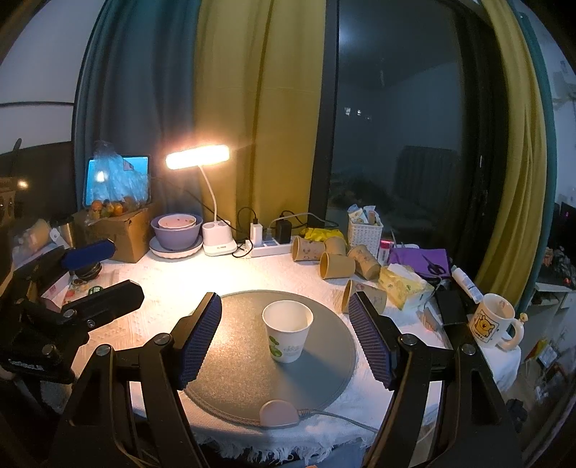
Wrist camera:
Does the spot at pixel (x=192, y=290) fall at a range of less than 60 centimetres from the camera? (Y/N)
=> Y
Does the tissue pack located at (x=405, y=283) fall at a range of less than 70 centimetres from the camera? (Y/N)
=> Y
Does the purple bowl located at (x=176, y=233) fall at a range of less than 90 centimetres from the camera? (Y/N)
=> Y
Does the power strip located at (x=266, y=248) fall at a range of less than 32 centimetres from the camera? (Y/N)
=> N
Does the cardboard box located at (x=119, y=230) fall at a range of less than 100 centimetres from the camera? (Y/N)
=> Y
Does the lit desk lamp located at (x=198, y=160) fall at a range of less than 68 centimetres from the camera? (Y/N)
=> Y
